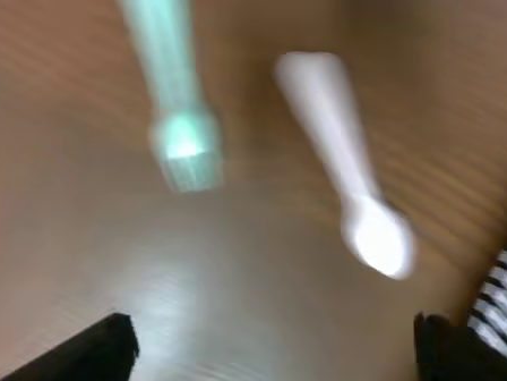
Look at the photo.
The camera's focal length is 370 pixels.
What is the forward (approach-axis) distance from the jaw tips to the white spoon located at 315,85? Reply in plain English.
Something like 6.8 in.
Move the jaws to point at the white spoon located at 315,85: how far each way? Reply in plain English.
Correction is 1.1 in right and 1.5 in up.
